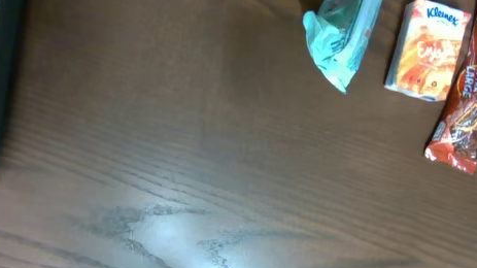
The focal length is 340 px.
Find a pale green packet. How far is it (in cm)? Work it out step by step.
Position in the image: (338, 28)
Endpoints: (303, 20), (367, 43)
Apparent size = √((367 - 303)² + (43 - 20)²) = 68 px
True size ≈ 5.6 cm
Distance = focal length × true size / apparent size = 340 × 5.6 / 68 = 28.0 cm
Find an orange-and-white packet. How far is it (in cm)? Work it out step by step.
Position in the image: (423, 67)
Endpoints: (398, 41), (456, 58)
Apparent size = √((456 - 398)² + (58 - 41)²) = 60 px
True size ≈ 5.2 cm
Distance = focal length × true size / apparent size = 340 × 5.2 / 60 = 29.5 cm
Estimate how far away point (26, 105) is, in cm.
27.5
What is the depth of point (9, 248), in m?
0.29
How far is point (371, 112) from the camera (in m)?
0.31
